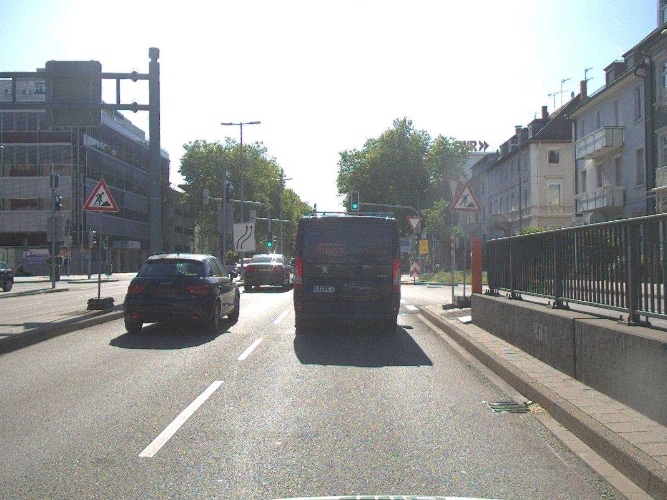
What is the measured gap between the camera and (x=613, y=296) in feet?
23.7

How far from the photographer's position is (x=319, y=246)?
12.3 meters

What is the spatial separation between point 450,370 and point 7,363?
5861 mm

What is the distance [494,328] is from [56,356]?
6.94 meters

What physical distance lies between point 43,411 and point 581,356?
5.57m

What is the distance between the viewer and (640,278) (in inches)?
258

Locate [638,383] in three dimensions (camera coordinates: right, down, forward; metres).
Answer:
(2.69, 1.12, 5.84)

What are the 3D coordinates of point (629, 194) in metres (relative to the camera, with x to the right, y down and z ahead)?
(17.65, -3.17, 39.55)

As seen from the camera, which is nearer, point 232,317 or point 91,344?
point 91,344

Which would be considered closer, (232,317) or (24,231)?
(232,317)

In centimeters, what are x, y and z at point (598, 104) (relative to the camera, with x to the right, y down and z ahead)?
(1768, -925, 4419)

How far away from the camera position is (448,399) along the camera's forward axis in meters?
7.03

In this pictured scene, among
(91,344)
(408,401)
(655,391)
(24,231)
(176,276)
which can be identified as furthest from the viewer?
(24,231)

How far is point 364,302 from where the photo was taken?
12.3 meters

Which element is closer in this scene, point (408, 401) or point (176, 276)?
point (408, 401)

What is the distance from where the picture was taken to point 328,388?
25.0 ft

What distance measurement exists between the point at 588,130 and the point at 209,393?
145ft

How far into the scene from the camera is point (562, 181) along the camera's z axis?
199 feet

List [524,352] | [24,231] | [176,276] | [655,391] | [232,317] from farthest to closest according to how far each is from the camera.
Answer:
[24,231] > [232,317] > [176,276] > [524,352] > [655,391]

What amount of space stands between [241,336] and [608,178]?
36.5 m

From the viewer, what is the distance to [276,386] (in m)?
7.74

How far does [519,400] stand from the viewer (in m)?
6.99

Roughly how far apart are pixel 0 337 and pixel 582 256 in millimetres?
8646
